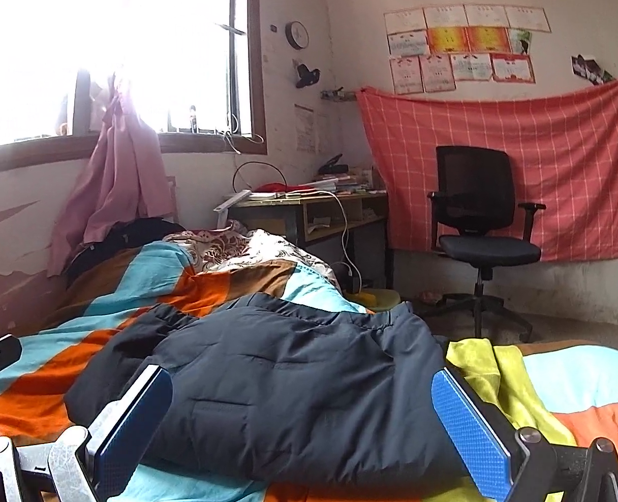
Point column 153, row 96 sits 102 centimeters from the camera.
The estimated distance from point column 52, row 272 to point column 549, row 151 is 227 centimeters.
Of point column 436, row 131 and point column 186, row 94, the camera is closer to point column 186, row 94.
From where the picture was taken, point column 411, row 199 is about 182 centimeters away.
